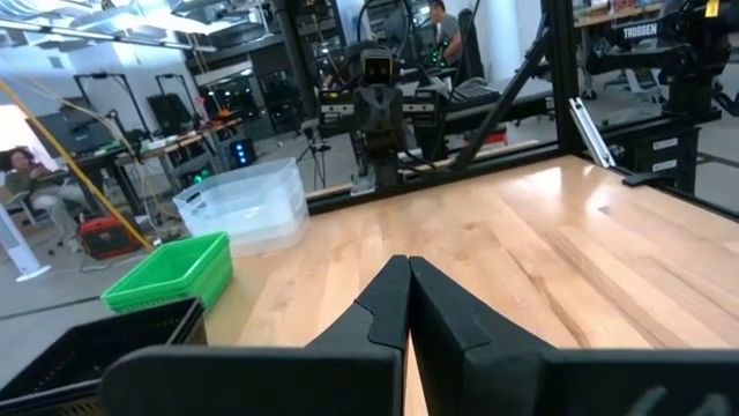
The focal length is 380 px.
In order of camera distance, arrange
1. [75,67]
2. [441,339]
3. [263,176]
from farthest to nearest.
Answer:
[75,67] → [263,176] → [441,339]

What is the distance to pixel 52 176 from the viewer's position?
4.17m

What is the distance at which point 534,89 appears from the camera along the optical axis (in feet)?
3.42

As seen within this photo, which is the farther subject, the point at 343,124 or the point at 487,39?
the point at 487,39

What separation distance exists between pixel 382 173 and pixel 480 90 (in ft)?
1.97

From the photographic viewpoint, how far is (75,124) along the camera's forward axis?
390.1 centimetres

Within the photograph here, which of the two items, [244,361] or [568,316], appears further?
[568,316]

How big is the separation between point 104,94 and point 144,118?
438 millimetres

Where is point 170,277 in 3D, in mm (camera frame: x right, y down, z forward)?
(-311, 102, 570)

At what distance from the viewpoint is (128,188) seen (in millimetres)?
4025

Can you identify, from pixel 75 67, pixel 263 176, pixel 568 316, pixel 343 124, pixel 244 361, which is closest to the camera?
pixel 244 361

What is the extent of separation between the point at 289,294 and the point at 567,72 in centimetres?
62.2

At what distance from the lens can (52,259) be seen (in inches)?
166.28

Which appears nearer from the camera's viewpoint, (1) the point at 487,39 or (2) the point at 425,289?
(2) the point at 425,289

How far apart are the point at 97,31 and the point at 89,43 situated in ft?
0.51

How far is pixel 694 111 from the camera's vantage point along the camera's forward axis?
0.70 metres

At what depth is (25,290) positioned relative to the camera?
136.62 inches

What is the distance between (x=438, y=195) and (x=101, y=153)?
4.37 metres

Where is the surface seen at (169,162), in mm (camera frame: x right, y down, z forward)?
(-2342, -565, 4278)

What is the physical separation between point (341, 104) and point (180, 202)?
325mm

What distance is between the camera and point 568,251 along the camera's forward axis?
0.42 meters

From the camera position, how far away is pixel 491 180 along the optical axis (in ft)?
2.28

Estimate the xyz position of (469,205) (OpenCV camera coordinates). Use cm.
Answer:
(15.9, -1.0, 61.6)
